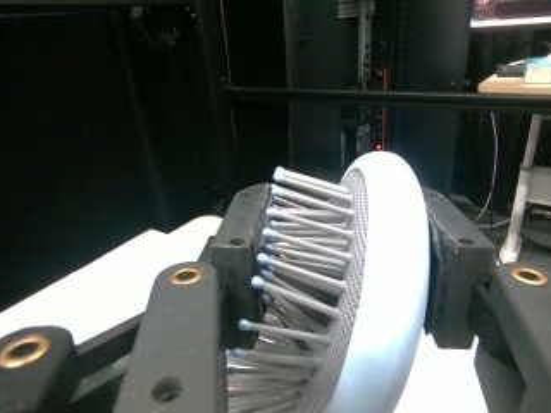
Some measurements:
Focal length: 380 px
1. Do you think the spot at (x=71, y=203) or the spot at (x=491, y=152) is closer to the camera?
the spot at (x=71, y=203)
2. Please verify whether the lens is less than 170 millimetres from the spot at (x=465, y=334). (yes/no)
yes
3. I need to know which is nearer the camera, the spot at (x=257, y=393) or the spot at (x=465, y=396).
the spot at (x=257, y=393)
4. distance camera the spot at (x=104, y=169)
A rough figure will do.
1217 millimetres
5. What's the camera depth reading for the spot at (x=186, y=83)? A rough figure will do.
1381 millimetres
